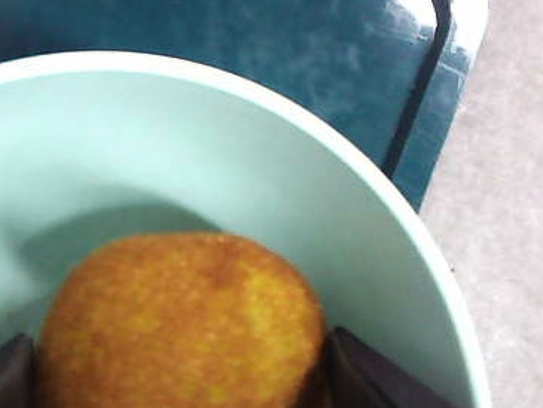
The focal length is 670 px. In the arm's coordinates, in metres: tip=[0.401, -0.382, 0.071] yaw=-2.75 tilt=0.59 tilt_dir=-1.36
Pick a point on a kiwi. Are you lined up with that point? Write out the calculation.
Kiwi: pixel (171, 390)
Where the gripper would land: (187, 351)
Offset right in the picture: about -0.005 m
Offset up in the picture: about -0.006 m
Picture right, in the arm's axes = (cos(yaw), sin(yaw)) = (cos(-2.75), sin(-2.75)) = (-0.924, -0.382)
Picture up, in the arm's axes = (-sin(yaw), cos(yaw)) = (0.382, -0.924)
Move = offset right * picture right + offset up * picture up = -0.005 * (-0.924, -0.382) + (-0.006) * (0.382, -0.924) = (0.002, 0.007) m
Target = tip + move = (0.401, -0.382) + (0.002, 0.007) = (0.403, -0.375) m
Length of the move = sqrt(0.002^2 + 0.007^2) = 0.007 m
Lined up (within 0.02 m)? 0.007 < 0.02, so yes
